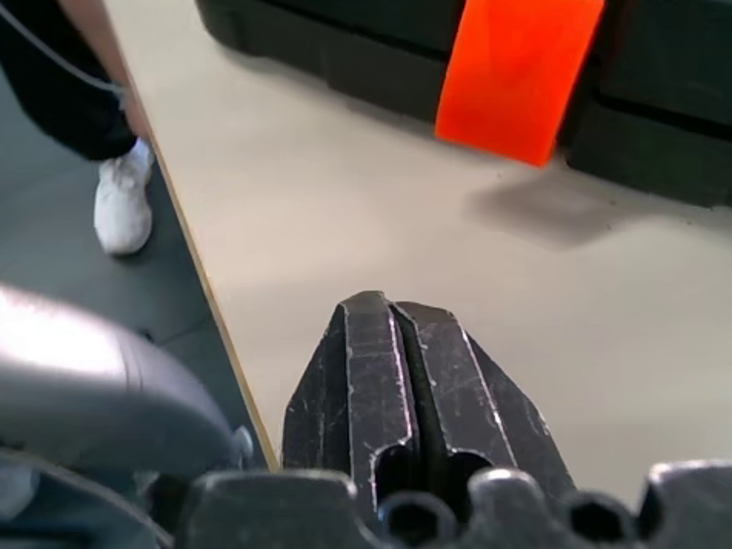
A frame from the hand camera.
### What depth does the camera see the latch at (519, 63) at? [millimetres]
145

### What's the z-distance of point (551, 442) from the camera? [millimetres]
68

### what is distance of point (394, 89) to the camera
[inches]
7.6

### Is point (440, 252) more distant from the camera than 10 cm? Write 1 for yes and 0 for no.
1

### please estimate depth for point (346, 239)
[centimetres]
18.2

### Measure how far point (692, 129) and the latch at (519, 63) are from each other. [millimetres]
48

